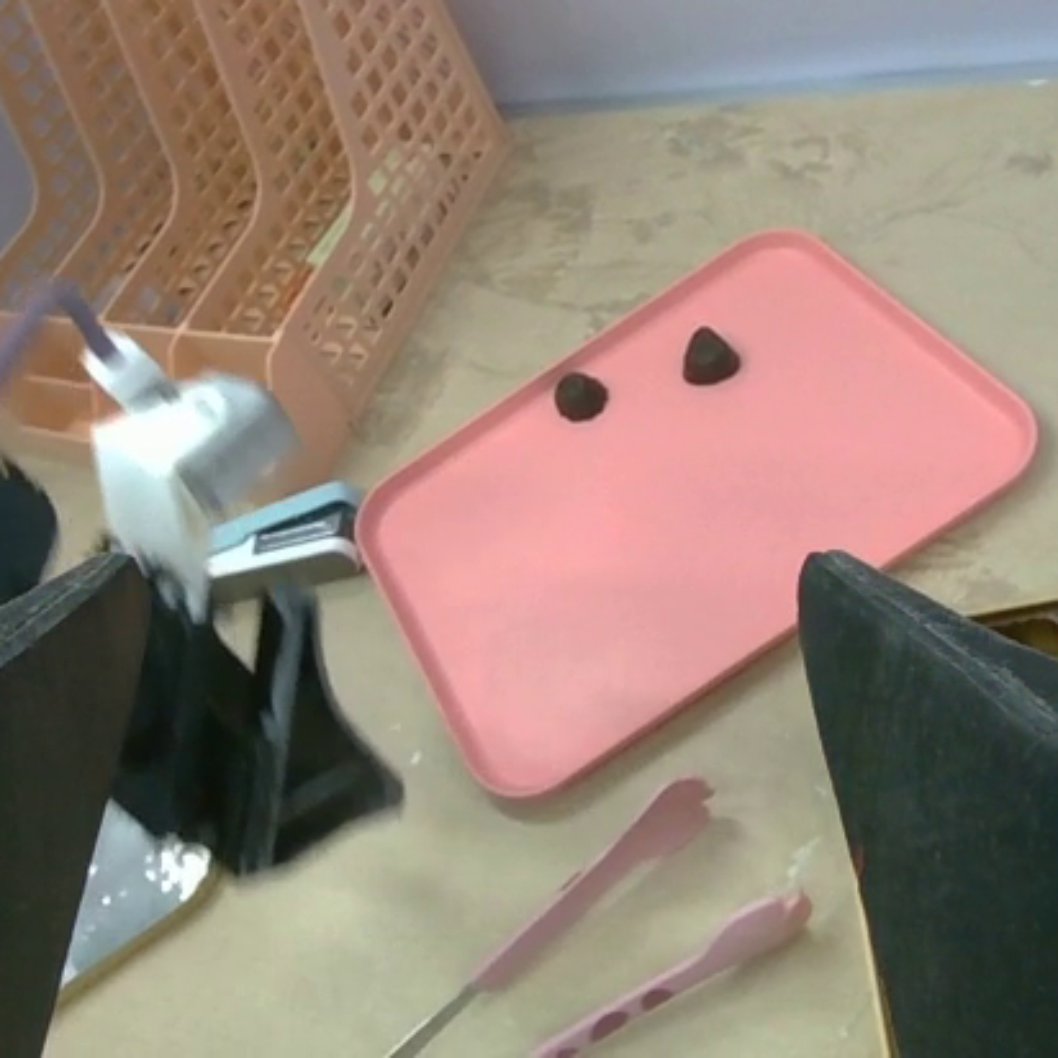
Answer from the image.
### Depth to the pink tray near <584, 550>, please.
About 572 mm.

